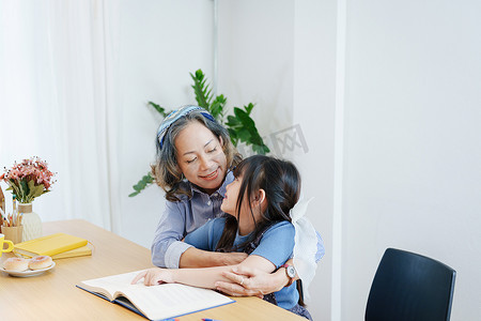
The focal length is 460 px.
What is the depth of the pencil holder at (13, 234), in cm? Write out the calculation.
Endpoints: (1, 232), (22, 232)
Real size ≈ 8.5 cm
Apparent size = 22 − 1 = 21 px
Distance from the camera = focal length × real size ÷ apparent size = 460 × 8.5 ÷ 21 = 186.2 cm
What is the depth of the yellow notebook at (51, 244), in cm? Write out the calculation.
Endpoints: (19, 253), (80, 237)
Real size ≈ 24.3 cm
Apparent size = √((80 − 19)² + (253 − 237)²) = 63 px
Distance from the camera = focal length × real size ÷ apparent size = 460 × 24.3 ÷ 63 = 177.4 cm
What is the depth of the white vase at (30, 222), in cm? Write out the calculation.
Endpoints: (27, 203), (32, 239)
Real size ≈ 15.5 cm
Apparent size = √((32 − 27)² + (239 − 203)²) = 36 px
Distance from the camera = focal length × real size ÷ apparent size = 460 × 15.5 ÷ 36 = 198.1 cm
